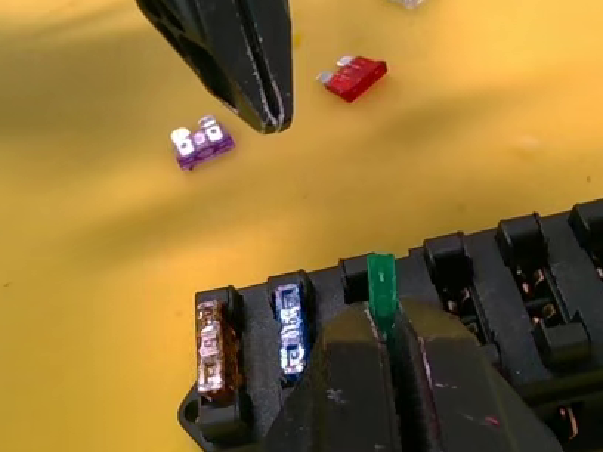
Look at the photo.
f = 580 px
If the image were displayed upside down on a monitor, which of the blue fuse located at (290, 307) or the red fuse located at (358, 73) would a viewer see further down the screen?
[A] the blue fuse
[B] the red fuse
-> B
A vertical partition drawn in the image halfway between the purple fuse located at (210, 139) and the green fuse located at (382, 265) splits the picture in two. Which part holds the green fuse located at (382, 265): right or left?
[A] left
[B] right
-> B
To help a person at the camera spot the purple fuse located at (210, 139), should I tell them it's right or left of the red fuse located at (358, 73)?
[A] left
[B] right
-> A
A curtain is raised over the photo from its bottom edge. Which of the purple fuse located at (210, 139) or the green fuse located at (382, 265) gets covered first?
[A] the green fuse
[B] the purple fuse
-> A
To crop the green fuse located at (382, 265) out of the photo while keeping the purple fuse located at (210, 139), which edge should you trim from: bottom or top?
[A] bottom
[B] top
-> A
